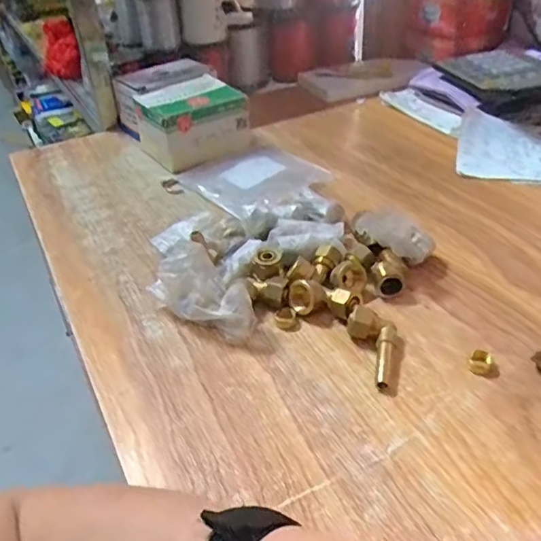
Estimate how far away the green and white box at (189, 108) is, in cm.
69.5
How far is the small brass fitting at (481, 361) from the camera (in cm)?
37.7
